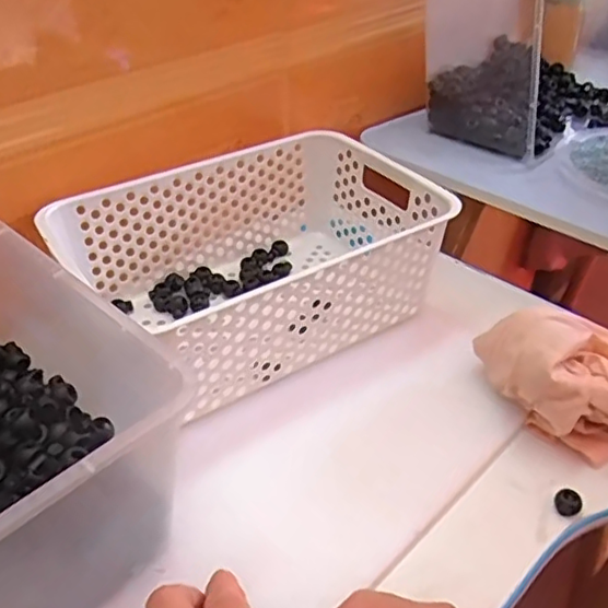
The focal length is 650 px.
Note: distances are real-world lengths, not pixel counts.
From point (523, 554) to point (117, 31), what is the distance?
516 millimetres

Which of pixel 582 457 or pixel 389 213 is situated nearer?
pixel 582 457

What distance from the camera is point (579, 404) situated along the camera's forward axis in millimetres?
466

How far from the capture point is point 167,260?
0.63 m

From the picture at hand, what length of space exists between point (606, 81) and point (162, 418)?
1.03 m

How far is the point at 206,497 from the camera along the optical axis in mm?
442

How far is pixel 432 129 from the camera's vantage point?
0.81m

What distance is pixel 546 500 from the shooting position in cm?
46.3

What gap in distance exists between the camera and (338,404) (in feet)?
1.74

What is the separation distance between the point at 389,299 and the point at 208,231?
199 millimetres

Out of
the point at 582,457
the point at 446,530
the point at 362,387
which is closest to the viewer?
the point at 446,530

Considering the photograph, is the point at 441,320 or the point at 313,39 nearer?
the point at 441,320

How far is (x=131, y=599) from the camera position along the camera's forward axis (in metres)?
0.39

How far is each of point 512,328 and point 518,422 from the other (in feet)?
0.24

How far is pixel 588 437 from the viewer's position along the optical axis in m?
0.49

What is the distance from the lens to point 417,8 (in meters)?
0.76

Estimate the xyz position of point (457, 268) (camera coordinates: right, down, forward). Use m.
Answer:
(0.165, -0.038, 0.701)

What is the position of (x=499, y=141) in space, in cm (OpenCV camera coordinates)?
(22.8, -18.9, 76.1)

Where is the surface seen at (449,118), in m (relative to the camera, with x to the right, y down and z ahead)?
(0.175, -0.223, 0.784)

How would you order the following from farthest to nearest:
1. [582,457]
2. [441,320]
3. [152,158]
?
[152,158], [441,320], [582,457]

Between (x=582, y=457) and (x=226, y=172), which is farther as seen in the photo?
(x=226, y=172)

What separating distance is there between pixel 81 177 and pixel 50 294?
212 millimetres

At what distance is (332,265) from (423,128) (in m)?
0.40
